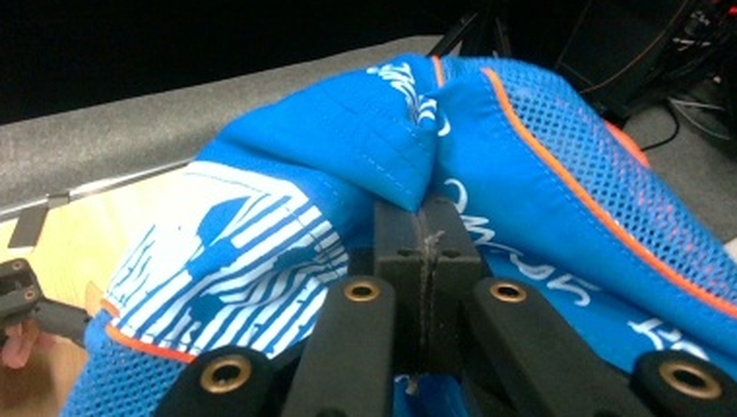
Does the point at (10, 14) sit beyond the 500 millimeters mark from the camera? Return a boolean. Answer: True
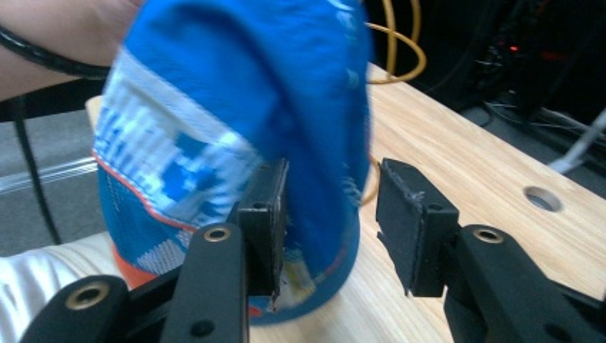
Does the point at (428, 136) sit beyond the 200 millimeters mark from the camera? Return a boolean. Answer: True
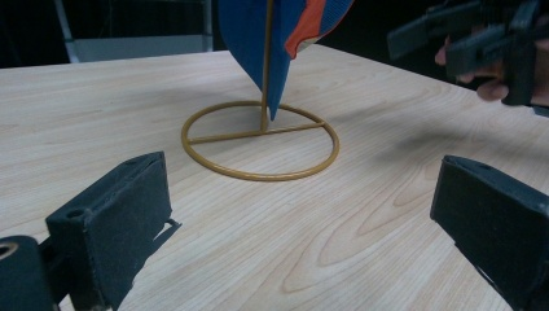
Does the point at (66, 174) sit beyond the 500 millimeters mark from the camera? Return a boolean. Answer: False
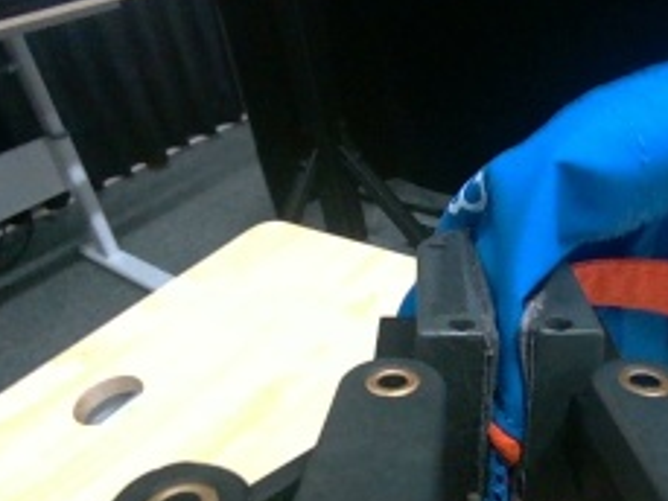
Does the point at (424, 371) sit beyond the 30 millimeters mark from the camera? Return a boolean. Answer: True
